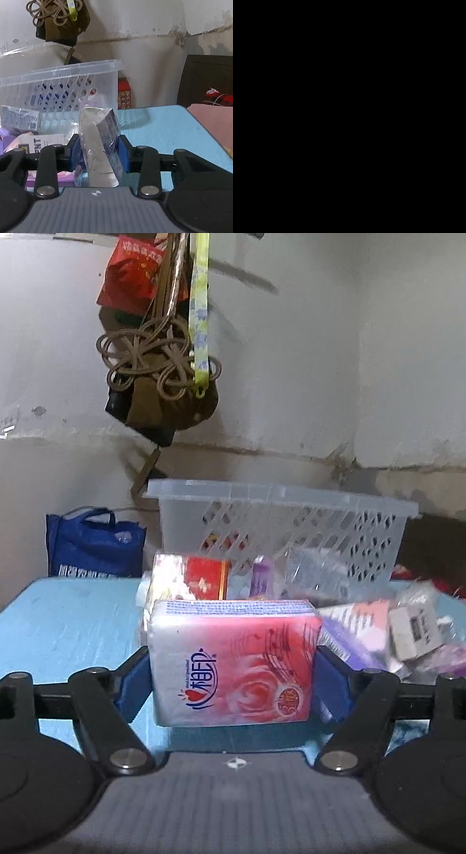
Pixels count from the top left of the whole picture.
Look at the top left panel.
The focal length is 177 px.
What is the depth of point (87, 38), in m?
1.056
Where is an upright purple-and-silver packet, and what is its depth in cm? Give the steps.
Location: (101, 140)
Edge pixels: (82, 149), (116, 145)
Apparent size = √((116 - 82)² + (149 - 145)²) = 34 px
True size ≈ 2.6 cm
Distance = focal length · true size / apparent size = 177 · 2.6 / 34 = 13.5 cm
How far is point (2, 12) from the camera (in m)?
0.905
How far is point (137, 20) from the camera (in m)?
1.092
